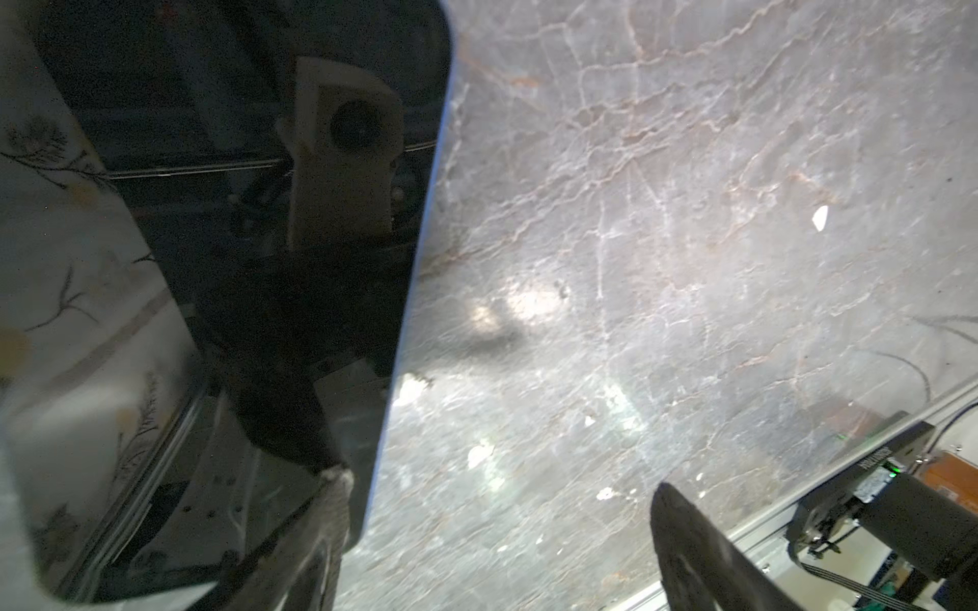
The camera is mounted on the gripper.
[request] In 3D, how far are the fingertips from the blue-edged phone at pixel (237, 264)? Answer in centimeters. Just the number.
[reply] 8.5
